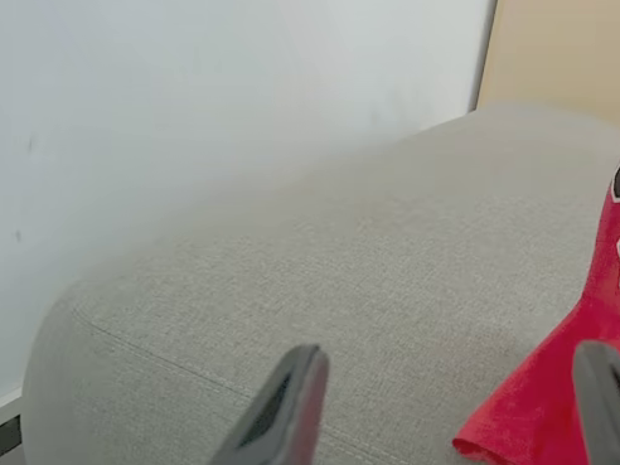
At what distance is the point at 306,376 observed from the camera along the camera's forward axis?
0.326ft

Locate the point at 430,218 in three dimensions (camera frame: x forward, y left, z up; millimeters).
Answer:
(574, -113, 14)

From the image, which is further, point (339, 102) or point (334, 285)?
point (339, 102)

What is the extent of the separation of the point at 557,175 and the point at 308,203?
0.306m

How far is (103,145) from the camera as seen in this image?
778 millimetres

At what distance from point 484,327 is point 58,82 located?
0.519m

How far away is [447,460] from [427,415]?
32mm

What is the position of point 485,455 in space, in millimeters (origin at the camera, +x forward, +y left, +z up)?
(332, -100, -128)

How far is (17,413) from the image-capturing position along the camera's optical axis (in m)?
0.765

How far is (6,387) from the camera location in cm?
75.6

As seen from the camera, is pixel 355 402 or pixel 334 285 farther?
pixel 334 285

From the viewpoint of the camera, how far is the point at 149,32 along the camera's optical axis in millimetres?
783

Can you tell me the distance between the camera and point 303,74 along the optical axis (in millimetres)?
1035

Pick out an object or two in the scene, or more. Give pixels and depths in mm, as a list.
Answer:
- seat (334,248): 519 mm

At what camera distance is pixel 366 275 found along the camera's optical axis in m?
0.484

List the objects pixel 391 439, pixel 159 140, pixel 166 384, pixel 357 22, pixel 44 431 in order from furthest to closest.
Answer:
pixel 357 22
pixel 159 140
pixel 44 431
pixel 166 384
pixel 391 439

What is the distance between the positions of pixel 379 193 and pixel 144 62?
0.342 metres

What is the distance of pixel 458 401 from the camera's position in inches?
14.68
